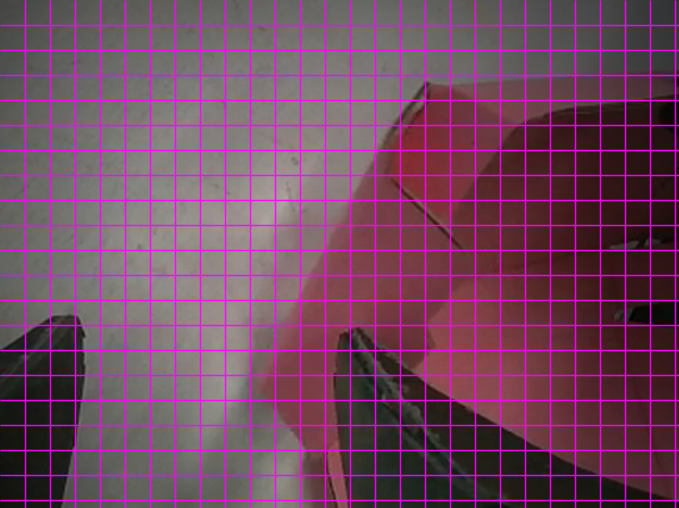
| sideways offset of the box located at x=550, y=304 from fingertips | Right by 10 centimeters |
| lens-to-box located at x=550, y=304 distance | 22 centimeters |
